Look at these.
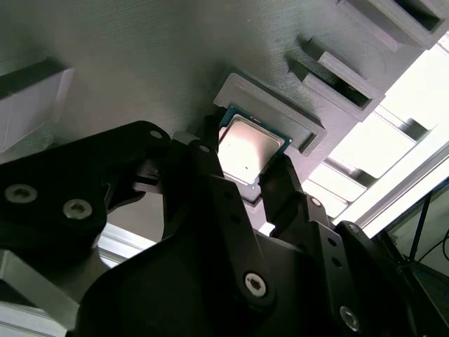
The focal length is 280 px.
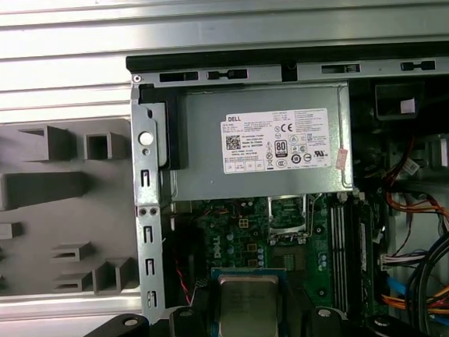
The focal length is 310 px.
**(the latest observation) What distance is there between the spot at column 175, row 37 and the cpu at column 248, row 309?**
334 mm

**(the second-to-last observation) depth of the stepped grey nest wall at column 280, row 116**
139 mm

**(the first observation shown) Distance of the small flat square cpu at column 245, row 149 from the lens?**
145 mm

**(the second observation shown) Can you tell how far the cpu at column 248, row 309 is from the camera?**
150 mm

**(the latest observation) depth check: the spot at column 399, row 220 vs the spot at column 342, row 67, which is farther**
the spot at column 399, row 220

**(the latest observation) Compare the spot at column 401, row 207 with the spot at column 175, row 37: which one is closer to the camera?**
the spot at column 401, row 207

